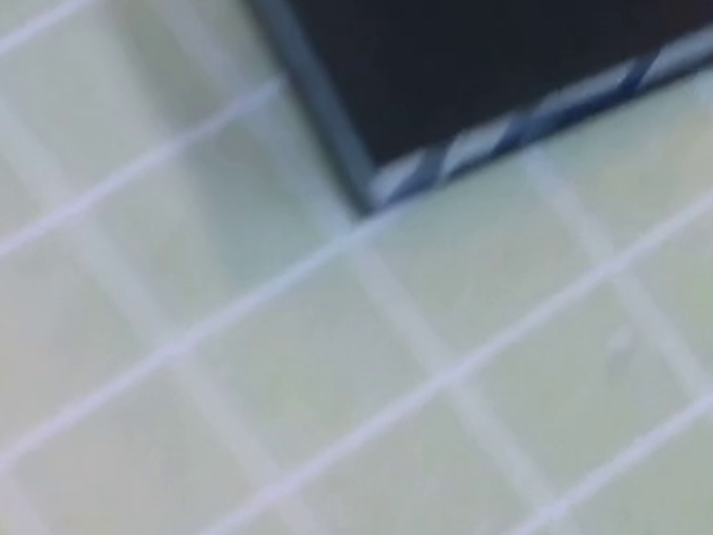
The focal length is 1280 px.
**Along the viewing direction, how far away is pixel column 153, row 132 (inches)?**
11.9 inches

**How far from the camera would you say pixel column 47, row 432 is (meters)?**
0.285 meters

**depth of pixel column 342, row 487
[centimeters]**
28.4 centimeters

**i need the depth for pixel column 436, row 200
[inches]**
11.8 inches

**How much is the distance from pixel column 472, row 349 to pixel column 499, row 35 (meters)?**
0.071 meters

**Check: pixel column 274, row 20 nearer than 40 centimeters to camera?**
yes

